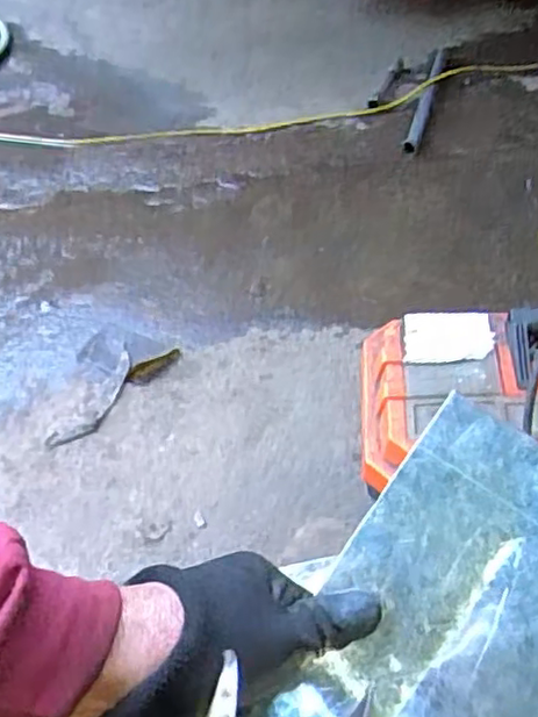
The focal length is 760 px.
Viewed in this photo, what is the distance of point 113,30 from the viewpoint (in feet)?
5.690

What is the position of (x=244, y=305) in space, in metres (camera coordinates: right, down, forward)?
(-0.033, -0.072, 1.057)

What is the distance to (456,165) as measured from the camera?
1.244 m

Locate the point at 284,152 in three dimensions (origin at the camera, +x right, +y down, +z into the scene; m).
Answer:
(0.027, -0.344, 1.314)

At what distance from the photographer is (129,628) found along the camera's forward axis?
0.993ft

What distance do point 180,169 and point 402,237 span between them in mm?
401

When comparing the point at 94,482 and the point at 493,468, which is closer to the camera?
the point at 493,468

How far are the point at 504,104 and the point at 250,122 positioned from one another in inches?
17.90

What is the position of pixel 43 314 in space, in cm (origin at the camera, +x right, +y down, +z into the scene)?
(-30.8, -5.9, 107.2)

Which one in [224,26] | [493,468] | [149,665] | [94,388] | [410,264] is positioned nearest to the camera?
[149,665]

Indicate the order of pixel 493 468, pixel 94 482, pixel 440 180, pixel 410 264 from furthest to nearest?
pixel 440 180 → pixel 410 264 → pixel 94 482 → pixel 493 468

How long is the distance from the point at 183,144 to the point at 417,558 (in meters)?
1.104

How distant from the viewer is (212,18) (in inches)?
67.96

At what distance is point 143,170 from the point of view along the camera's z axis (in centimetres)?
131.5

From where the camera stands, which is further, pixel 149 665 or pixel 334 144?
pixel 334 144

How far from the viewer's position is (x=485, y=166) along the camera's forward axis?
1247 millimetres

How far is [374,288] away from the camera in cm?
103.1

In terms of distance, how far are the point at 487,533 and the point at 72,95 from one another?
1.357m

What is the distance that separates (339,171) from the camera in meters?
1.261

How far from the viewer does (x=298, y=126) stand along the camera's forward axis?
4.491 feet

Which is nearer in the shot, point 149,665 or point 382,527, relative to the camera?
point 149,665

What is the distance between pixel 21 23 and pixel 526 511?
5.729 feet

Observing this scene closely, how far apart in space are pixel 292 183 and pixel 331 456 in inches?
21.82
